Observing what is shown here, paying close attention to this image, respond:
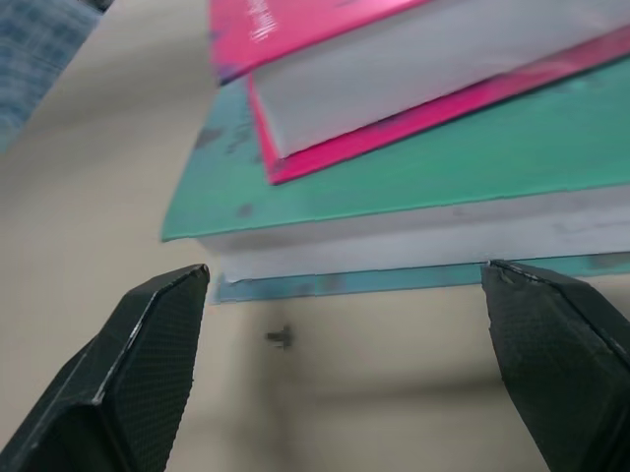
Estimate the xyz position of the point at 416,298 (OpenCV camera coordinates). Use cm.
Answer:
(2.9, 1.7, 10.5)

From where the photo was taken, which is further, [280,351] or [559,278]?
[280,351]

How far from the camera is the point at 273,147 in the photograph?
0.112 metres

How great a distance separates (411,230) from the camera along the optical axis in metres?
0.097

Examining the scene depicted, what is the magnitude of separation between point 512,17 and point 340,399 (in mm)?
101

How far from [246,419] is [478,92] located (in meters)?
0.103

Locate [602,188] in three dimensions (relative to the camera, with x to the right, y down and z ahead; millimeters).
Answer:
(60, -10, 79)

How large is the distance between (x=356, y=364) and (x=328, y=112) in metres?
0.066

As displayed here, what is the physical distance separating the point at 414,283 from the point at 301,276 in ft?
0.112

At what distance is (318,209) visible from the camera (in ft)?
0.316

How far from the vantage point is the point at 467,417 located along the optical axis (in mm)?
81

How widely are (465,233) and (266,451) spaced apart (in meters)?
0.071

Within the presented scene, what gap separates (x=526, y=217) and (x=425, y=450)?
0.184 feet

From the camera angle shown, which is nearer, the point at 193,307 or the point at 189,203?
the point at 193,307

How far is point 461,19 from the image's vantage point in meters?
0.090

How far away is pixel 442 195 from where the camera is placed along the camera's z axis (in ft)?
0.288

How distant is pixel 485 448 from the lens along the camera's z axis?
0.075m

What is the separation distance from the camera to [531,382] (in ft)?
0.245

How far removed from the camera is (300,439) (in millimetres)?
90

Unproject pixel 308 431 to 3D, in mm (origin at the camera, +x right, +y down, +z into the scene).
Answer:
(-1, 46, 91)
